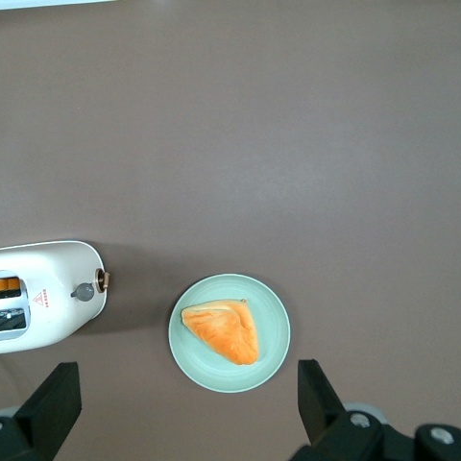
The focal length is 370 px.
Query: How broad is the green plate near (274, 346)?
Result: 20.2 cm
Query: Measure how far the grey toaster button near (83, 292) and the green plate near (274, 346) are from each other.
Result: 32.4 cm
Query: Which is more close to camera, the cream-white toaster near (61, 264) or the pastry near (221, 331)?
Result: The cream-white toaster
